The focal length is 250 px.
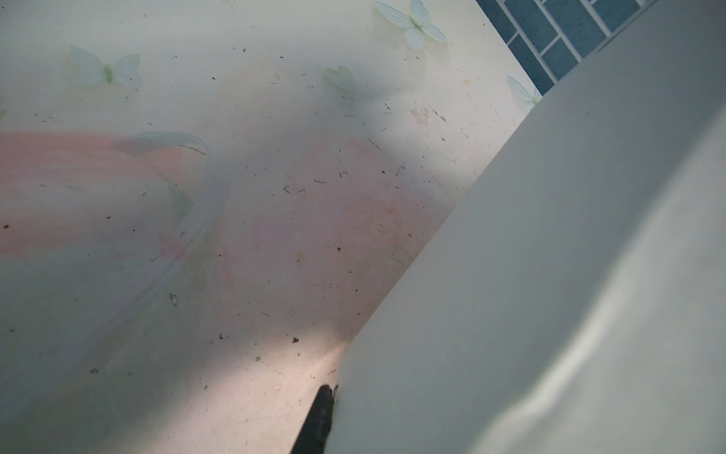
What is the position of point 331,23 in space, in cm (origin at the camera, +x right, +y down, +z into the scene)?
(-2.6, -25.0, 30.4)

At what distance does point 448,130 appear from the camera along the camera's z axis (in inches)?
12.79

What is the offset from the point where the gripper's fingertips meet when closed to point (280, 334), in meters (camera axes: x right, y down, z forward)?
(-0.051, 0.006, 0.085)

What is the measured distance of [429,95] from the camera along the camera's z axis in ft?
1.093

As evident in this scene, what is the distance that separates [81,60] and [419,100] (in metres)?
0.317

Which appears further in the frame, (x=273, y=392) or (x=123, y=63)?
(x=123, y=63)

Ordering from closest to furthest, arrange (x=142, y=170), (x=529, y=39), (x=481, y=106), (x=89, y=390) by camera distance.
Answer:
(x=89, y=390), (x=142, y=170), (x=481, y=106), (x=529, y=39)

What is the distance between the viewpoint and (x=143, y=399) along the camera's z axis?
144mm

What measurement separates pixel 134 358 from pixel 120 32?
0.238 meters

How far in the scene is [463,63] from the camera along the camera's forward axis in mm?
392

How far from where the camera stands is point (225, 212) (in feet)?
0.630

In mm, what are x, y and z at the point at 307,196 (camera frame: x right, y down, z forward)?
(-40, -42, 221)

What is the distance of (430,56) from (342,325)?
1.218 feet

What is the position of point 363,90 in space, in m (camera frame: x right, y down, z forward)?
(0.011, -0.167, 0.288)

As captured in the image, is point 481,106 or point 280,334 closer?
point 280,334

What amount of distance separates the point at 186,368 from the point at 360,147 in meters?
0.223

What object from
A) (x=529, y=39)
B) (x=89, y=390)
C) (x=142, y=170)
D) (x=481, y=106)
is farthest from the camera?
(x=529, y=39)

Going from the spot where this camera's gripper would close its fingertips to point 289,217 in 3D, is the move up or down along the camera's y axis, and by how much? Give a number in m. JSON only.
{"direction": "up", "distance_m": 0.074}

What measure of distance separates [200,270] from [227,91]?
15.2cm

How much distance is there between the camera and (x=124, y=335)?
5.88 inches

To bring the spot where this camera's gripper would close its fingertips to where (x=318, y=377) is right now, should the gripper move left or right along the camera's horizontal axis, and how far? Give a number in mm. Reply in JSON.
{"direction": "left", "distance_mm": 23}

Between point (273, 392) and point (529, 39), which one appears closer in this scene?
point (273, 392)

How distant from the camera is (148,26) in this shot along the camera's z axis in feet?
0.711

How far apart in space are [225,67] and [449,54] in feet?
1.063

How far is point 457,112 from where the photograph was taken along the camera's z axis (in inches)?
13.58

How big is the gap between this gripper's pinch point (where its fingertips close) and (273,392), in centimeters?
9.7

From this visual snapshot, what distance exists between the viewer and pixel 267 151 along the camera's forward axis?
0.221 metres
